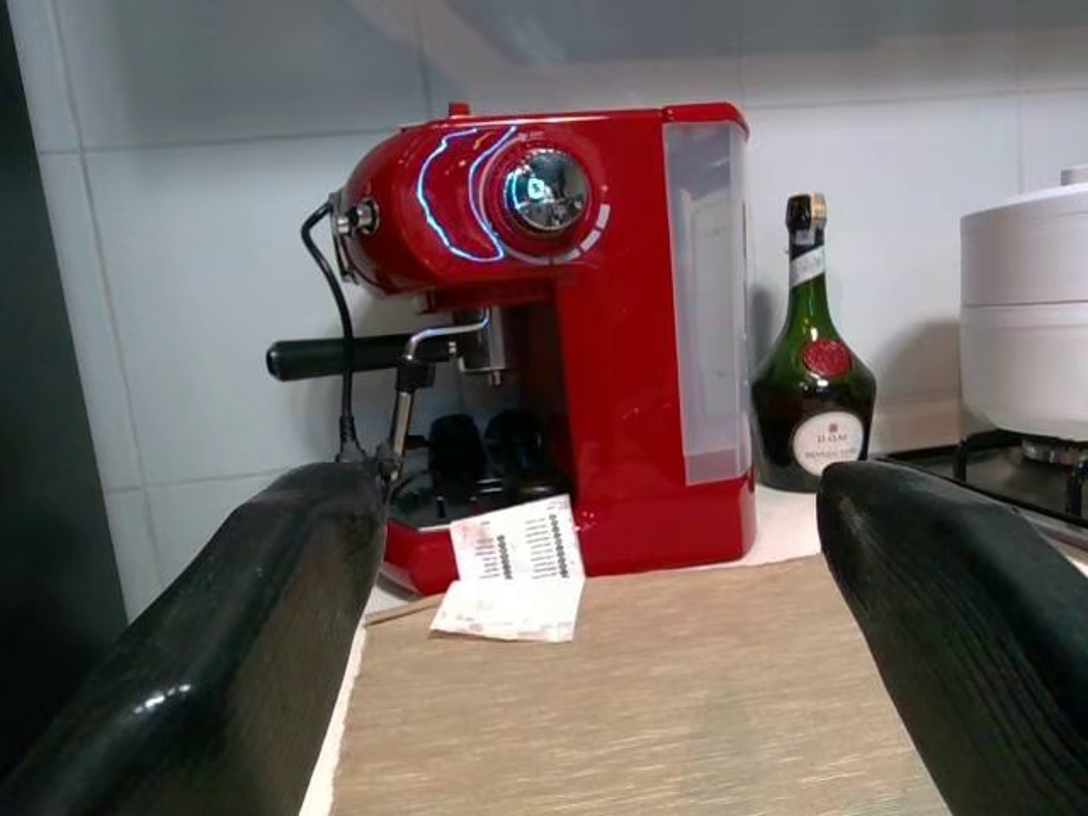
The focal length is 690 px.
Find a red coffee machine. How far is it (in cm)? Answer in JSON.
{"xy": [561, 323], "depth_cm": 40.4}
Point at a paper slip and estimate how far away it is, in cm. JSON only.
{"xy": [512, 568], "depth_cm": 39.8}
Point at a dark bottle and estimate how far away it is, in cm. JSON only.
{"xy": [813, 383], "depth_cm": 54.0}
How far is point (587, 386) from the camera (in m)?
0.41
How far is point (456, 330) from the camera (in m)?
0.42
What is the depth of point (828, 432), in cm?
53.8
